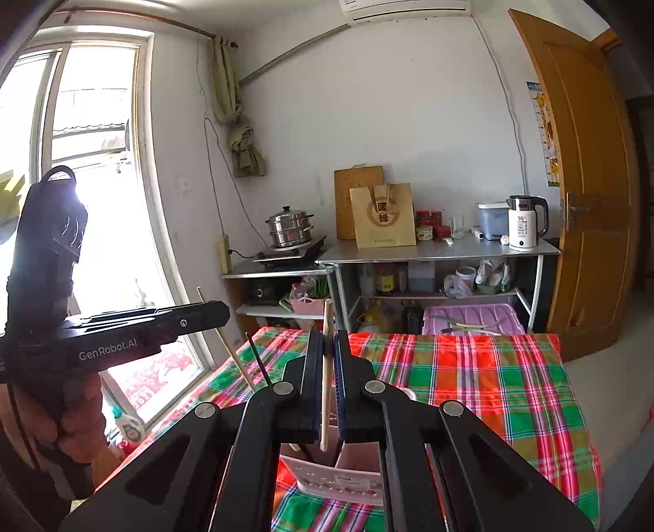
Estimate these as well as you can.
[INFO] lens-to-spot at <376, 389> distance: 8 cm
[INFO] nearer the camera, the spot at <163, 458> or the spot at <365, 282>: the spot at <163, 458>
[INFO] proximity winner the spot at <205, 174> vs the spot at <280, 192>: the spot at <205, 174>
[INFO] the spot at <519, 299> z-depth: 111 cm
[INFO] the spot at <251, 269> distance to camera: 145 cm
